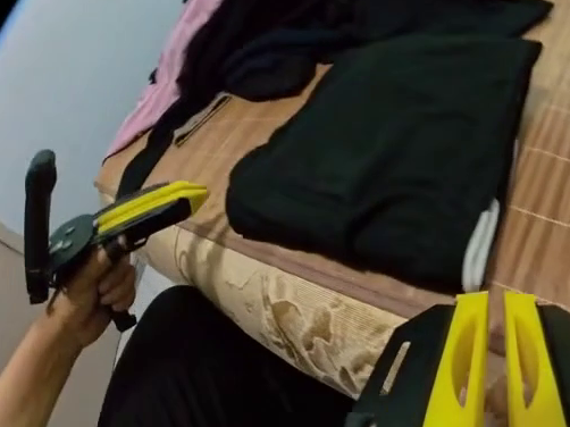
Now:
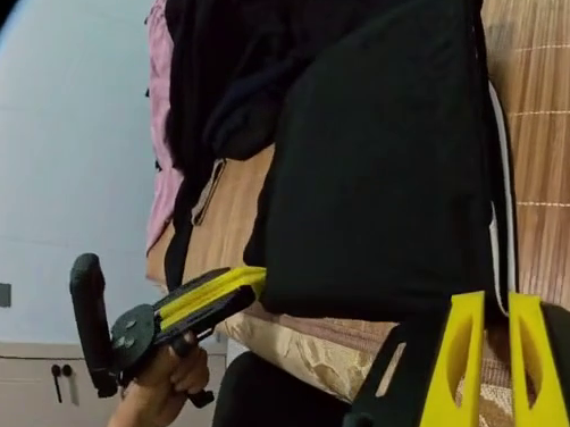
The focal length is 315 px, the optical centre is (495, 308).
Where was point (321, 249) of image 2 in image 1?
[337, 191]
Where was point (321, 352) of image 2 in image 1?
[289, 289]
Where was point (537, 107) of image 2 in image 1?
[544, 148]
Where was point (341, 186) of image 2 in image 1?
[374, 148]
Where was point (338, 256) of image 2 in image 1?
[354, 201]
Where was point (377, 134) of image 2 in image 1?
[421, 121]
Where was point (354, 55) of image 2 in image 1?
[416, 54]
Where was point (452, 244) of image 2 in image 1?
[465, 218]
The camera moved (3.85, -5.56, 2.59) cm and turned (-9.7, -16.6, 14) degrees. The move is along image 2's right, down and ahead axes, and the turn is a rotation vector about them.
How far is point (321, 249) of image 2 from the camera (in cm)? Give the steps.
In image 1: (337, 191)
Lens distortion: too large to triangulate
Estimated depth ≈ 18.3 cm
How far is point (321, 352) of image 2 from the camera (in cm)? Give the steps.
In image 1: (289, 289)
Lens distortion: too large to triangulate
Estimated depth ≈ 21.9 cm
